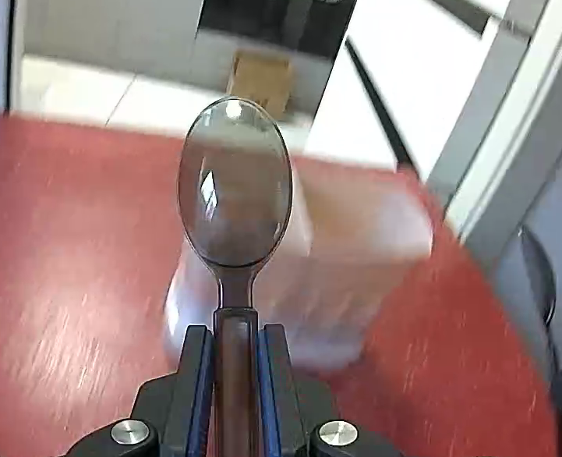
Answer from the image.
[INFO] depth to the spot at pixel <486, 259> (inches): 23
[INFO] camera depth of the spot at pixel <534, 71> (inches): 19
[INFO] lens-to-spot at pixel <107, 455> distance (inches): 3
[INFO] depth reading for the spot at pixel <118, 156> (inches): 18
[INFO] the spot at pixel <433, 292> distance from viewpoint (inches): 16
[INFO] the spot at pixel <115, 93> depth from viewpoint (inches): 68
